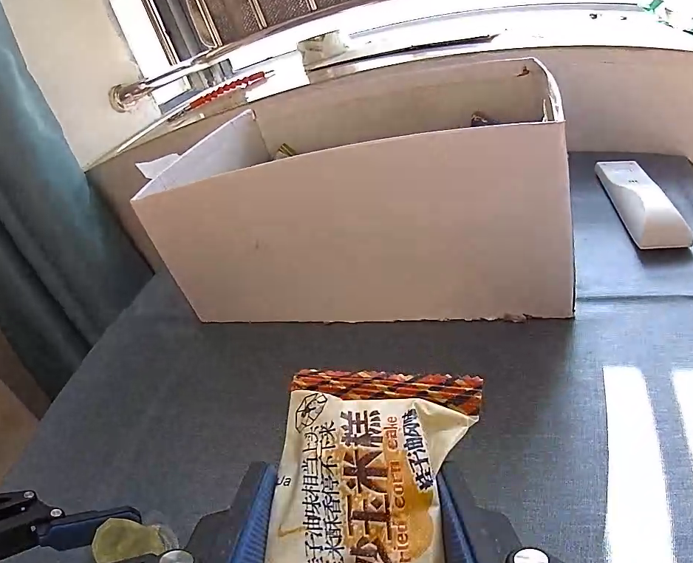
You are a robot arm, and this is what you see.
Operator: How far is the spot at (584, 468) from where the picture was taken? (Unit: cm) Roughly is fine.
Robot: 17
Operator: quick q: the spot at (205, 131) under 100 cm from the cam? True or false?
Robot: true
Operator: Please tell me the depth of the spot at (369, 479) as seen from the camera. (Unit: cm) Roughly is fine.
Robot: 10
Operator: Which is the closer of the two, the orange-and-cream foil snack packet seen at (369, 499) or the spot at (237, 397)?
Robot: orange-and-cream foil snack packet seen at (369, 499)
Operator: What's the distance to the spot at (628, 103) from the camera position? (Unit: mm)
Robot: 387
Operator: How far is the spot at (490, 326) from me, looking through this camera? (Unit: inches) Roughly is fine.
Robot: 10
